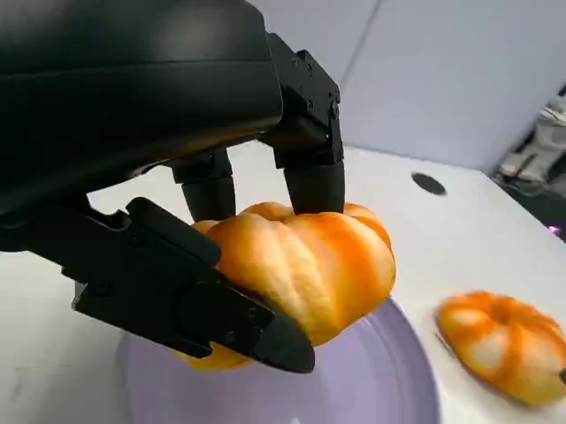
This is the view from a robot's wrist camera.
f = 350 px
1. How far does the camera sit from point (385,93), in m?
0.482 meters.
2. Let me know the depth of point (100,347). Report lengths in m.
0.203 meters.
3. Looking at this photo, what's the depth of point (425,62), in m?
0.460 meters.
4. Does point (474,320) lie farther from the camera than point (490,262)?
No.
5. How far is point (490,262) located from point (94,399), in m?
0.404 meters.
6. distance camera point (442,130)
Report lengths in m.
0.542 meters.
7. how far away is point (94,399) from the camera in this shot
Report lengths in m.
0.182 meters.
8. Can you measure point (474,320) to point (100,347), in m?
0.265 meters.
